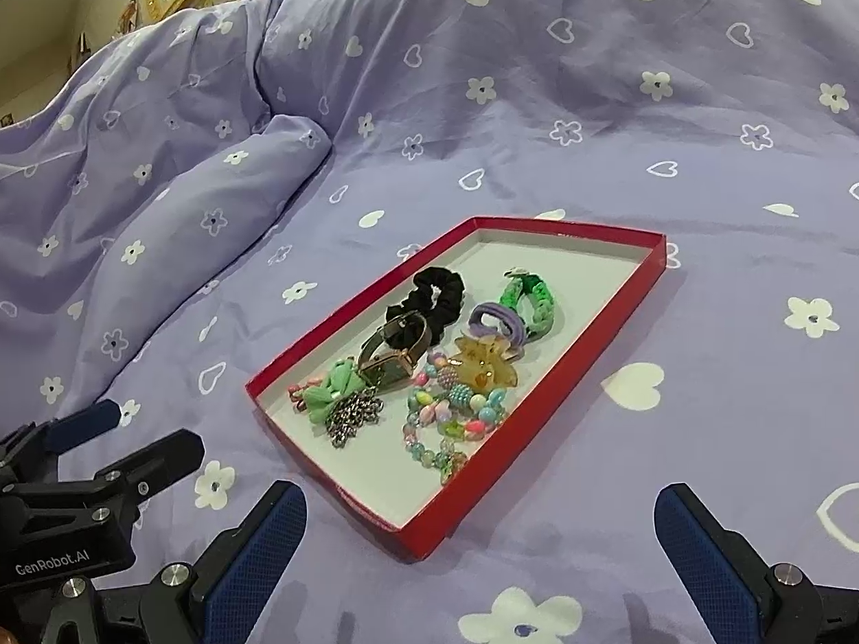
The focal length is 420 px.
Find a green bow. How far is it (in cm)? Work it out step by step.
Position in the image: (340, 382)
Opposite edges: (307, 411), (356, 369)
Apparent size = sqrt((356 - 307)^2 + (411 - 369)^2) = 65 px
Real size: about 4.4 cm
Distance from the camera = focal length * real size / apparent size = 420 * 4.4 / 65 = 28.4 cm
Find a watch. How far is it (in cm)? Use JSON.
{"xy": [382, 373], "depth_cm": 28.1}
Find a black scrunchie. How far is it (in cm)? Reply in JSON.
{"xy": [443, 311], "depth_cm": 32.7}
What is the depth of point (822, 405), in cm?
17.4
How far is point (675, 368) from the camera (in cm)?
22.8
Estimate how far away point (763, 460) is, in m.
0.17
